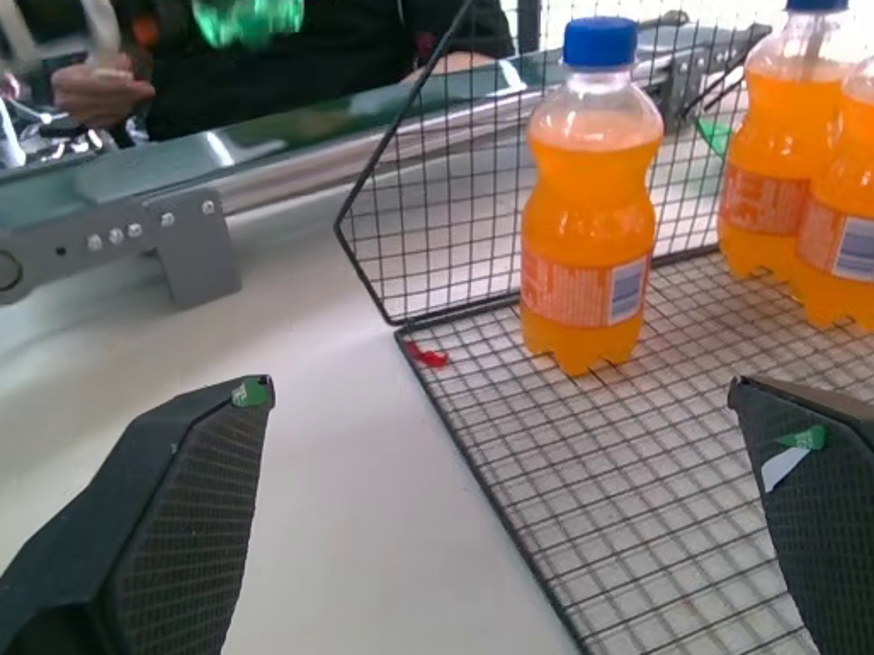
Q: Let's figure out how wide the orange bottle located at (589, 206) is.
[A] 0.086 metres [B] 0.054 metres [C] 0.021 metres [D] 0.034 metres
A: [B]
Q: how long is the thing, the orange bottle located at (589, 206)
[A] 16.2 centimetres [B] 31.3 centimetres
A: [A]
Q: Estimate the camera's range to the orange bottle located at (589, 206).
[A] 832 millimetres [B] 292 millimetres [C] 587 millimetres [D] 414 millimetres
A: [B]
